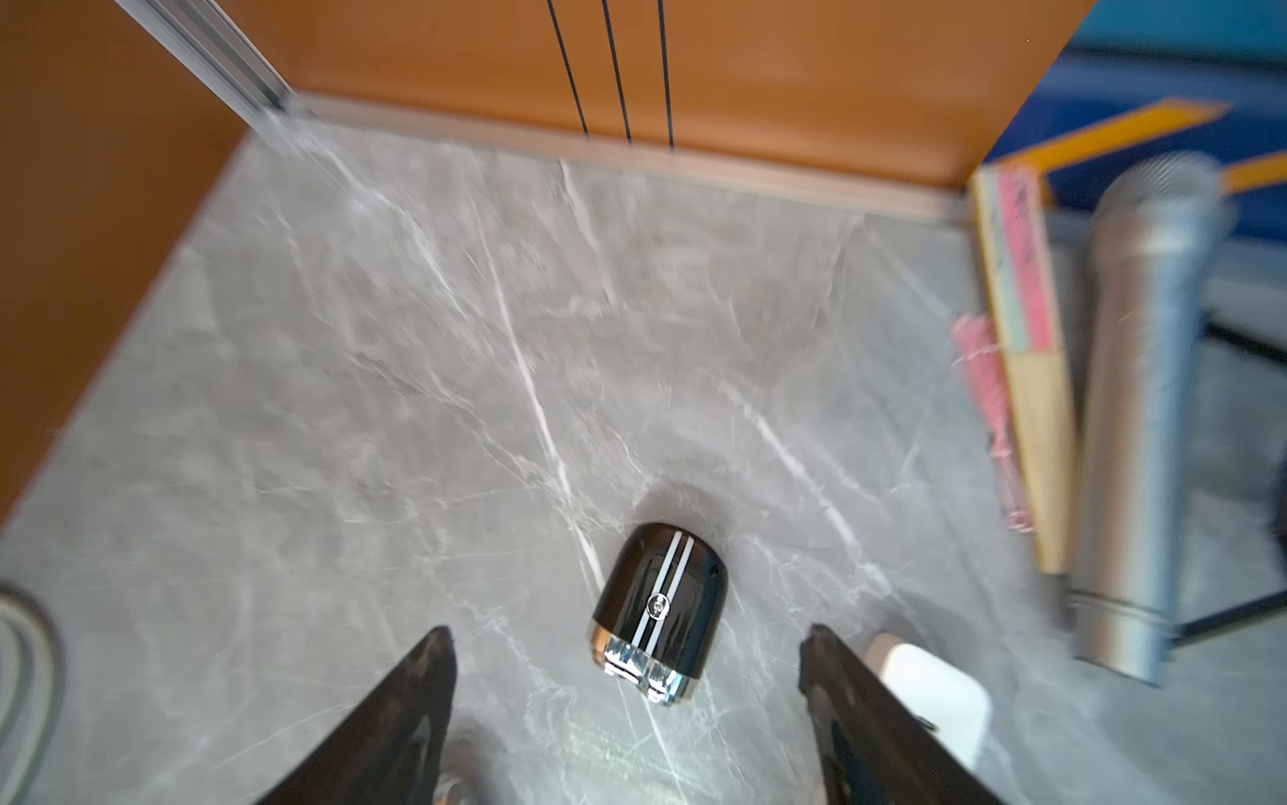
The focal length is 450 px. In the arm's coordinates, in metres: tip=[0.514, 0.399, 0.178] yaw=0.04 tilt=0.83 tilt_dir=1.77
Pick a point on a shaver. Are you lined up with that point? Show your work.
Shaver: pixel (657, 599)
Where the gripper would land if lowered vertically: (676, 609)
Offset right in the image ≈ -0.008 m
Offset up in the image ≈ 0.003 m
Image right, in the arm's axes = (cos(yaw), sin(yaw)) = (cos(0.04), sin(0.04)) = (0.999, 0.040)
Image up, in the arm's axes = (-sin(yaw), cos(yaw)) = (-0.040, 0.999)
Move = offset right × image right + offset up × image up = -0.008 × (0.999, 0.040) + 0.003 × (-0.040, 0.999) = (-0.008, 0.003) m
Target = tip + move = (0.514, 0.399) + (-0.008, 0.003) = (0.506, 0.402) m
Length of the move = √((-0.008)² + 0.003²) = 0.009 m
Lined up (within 0.02 m)? 0.009 < 0.02, so yes
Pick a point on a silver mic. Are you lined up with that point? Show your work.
Silver mic: pixel (1141, 418)
Where the gripper would land if lowered vertically: (676, 609)
Offset right in the image ≈ 0.210 m
Offset up in the image ≈ 0.076 m
Image right, in the arm's axes = (cos(yaw), sin(yaw)) = (cos(0.04), sin(0.04)) = (0.999, 0.040)
Image up, in the arm's axes = (-sin(yaw), cos(yaw)) = (-0.040, 0.999)
Move = offset right × image right + offset up × image up = 0.210 × (0.999, 0.040) + 0.076 × (-0.040, 0.999) = (0.207, 0.084) m
Target = tip + move = (0.514, 0.399) + (0.207, 0.084) = (0.721, 0.483) m
Length of the move = √(0.207² + 0.084²) = 0.223 m
Lined up (within 0.02 m)? 0.223 ≥ 0.02, so no
